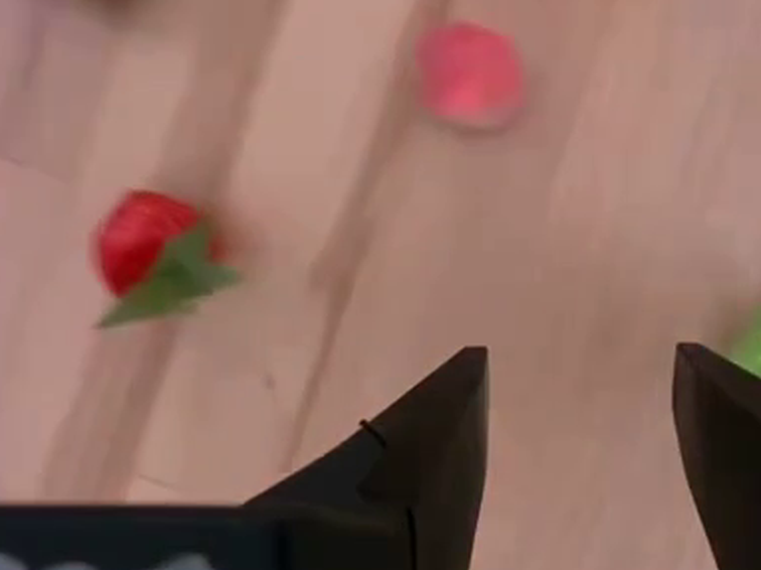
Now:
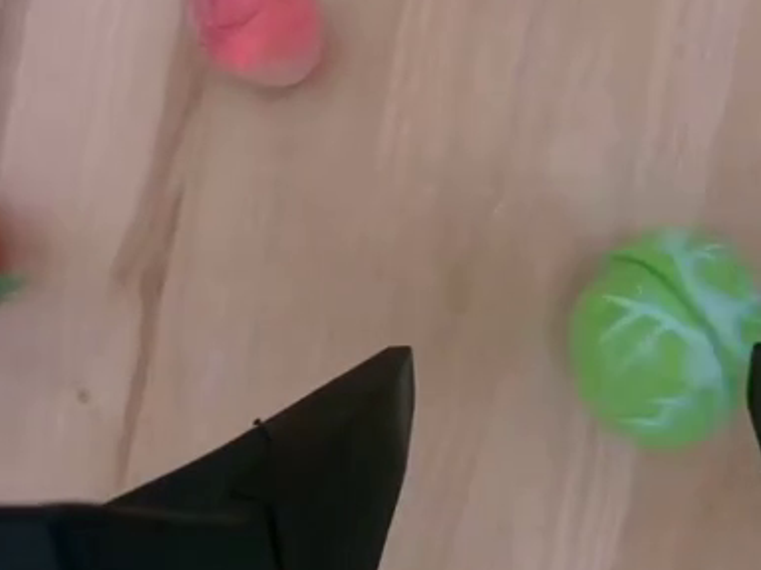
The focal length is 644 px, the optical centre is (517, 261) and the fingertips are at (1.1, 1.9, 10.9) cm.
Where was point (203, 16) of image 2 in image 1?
[419, 59]
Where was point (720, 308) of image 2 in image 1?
out of view
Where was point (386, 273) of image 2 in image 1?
[545, 305]
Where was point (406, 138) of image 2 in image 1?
[583, 187]
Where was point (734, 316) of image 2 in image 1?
out of view
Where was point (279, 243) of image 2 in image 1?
[456, 266]
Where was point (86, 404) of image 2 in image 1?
[271, 389]
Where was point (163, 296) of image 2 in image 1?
[350, 301]
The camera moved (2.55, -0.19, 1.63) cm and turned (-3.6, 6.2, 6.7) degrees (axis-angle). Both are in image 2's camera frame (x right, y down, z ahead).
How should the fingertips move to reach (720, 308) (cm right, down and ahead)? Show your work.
In image 1: out of view, so can't triangulate
Estimated depth ~ 14.6 cm
Right of the camera = (x - centre x) * depth / focal length = (720 - 517) * 14.6 / 644 = 4.6 cm
Down from the camera = (y - centre y) * depth / focal length = (308 - 261) * 14.6 / 644 = 1.1 cm
Offset = (right, down, depth) - fingertips = (4.6, 1.1, 14.6) - (1.1, 1.9, 10.9) = (3.5, -0.8, 3.7) cm
Between the fingers? no
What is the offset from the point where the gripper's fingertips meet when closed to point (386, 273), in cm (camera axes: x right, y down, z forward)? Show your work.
In image 1: (545, 305)
Lens distortion: small
With the camera's turn undone = (545, 305) rotated by (3.6, -6.2, -6.7) degrees = (478, 265)
Parallax in x = 478 - 386 = 92 px
Pixels from centre = 478 - 517 = -39 px
Depth = (focal length * move right - pixels from centre * move ahead) / parallax = (644 * 2.55 - (-39) * 1.63) / 92 = (1642.2 - (-63.57)) / 92 = 1705.77 / 92 = 18.5 cm
Right of the camera = (x - centre x) * depth / focal length = (386 - 517) * 18.5 / 644 = -3.8 cm
Down from the camera = (y - centre y) * depth / focal length = (273 - 261) * 18.5 / 644 = 0.3 cm
Offset = (right, down, depth) - fingertips = (-3.8, 0.3, 18.5) - (1.1, 1.9, 10.9) = (-4.9, -1.6, 7.6) cm
Between the fingers? no
